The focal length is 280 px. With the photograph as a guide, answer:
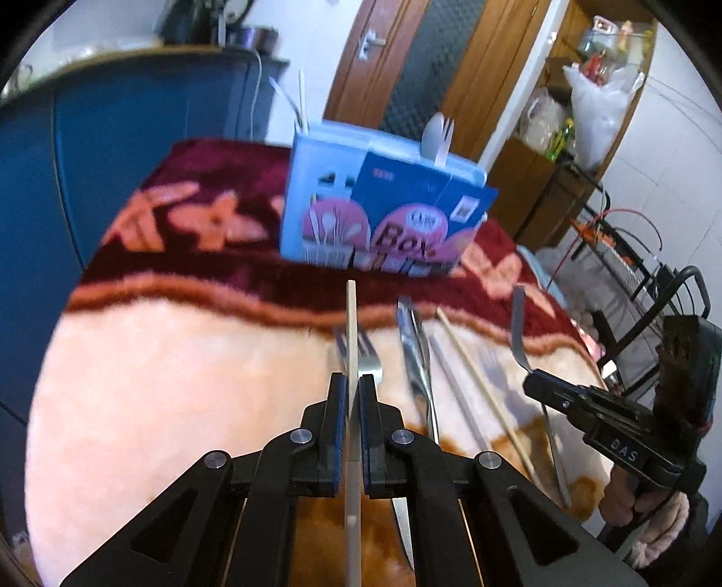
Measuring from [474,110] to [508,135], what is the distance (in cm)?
21.9

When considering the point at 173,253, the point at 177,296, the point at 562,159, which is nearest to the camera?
the point at 177,296

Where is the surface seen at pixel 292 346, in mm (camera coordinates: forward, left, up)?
(173, 40, -23)

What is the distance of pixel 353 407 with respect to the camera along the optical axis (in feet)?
0.37

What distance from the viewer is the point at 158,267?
178 mm

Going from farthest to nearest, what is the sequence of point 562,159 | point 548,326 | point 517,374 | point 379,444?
point 562,159 → point 548,326 → point 517,374 → point 379,444

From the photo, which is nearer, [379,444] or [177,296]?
[379,444]

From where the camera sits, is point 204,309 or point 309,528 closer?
point 309,528

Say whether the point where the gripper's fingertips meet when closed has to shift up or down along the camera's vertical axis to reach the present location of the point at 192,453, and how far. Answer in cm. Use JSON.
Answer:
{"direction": "down", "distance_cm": 3.9}

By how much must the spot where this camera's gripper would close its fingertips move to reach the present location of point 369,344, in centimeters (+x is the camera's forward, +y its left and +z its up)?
(5.5, -1.0, 1.1)

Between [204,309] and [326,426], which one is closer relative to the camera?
[326,426]

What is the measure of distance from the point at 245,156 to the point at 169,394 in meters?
0.36

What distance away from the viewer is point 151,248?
212 mm

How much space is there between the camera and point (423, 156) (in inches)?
8.92

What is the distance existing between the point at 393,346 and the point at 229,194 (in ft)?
0.78

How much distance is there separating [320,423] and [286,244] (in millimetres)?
171

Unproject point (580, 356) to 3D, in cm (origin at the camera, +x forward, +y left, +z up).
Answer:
(27.3, -29.4, -6.1)

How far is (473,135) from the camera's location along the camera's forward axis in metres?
1.17

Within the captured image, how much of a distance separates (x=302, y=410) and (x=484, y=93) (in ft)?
5.21

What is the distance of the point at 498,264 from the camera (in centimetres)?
36.9

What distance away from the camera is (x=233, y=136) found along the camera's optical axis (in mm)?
922

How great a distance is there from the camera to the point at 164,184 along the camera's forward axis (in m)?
0.25

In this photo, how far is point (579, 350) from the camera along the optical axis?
0.921 ft

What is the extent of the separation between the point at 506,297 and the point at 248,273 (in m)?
0.28

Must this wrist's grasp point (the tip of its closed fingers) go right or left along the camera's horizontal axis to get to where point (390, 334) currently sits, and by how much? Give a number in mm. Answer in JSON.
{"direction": "right", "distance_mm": 26}

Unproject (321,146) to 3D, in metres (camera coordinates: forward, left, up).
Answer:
(0.163, 0.022, 0.109)

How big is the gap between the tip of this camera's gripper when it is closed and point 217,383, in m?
0.08
